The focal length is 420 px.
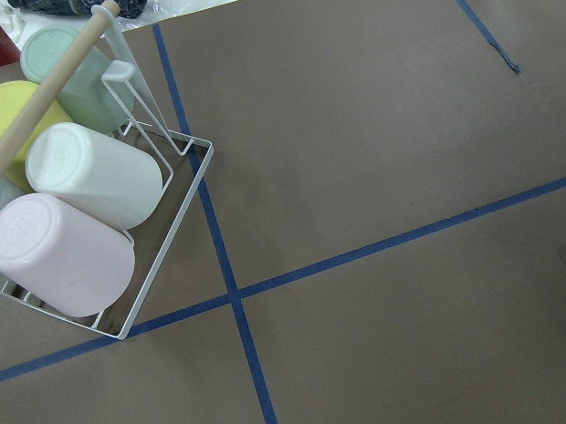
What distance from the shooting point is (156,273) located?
43.1cm

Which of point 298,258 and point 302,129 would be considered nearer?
point 298,258

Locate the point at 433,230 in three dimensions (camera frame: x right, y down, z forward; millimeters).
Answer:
(155, 19, 438)

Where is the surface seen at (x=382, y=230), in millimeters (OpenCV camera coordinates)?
(103, 19, 440)

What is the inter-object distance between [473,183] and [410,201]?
7.2 centimetres

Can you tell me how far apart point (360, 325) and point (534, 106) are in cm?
33.4

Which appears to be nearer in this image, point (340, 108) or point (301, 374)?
point (301, 374)

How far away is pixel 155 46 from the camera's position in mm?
564

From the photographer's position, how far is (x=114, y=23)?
0.35 m

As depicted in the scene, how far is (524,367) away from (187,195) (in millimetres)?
369

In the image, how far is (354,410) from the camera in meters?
0.37

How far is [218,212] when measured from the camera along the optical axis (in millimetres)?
458

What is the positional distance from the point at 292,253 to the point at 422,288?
13.2 cm

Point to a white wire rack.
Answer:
(166,240)

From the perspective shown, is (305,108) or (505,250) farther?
(305,108)

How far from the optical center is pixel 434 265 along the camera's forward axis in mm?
422

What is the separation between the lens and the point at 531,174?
45.9 cm

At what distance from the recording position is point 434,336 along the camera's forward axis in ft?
1.29
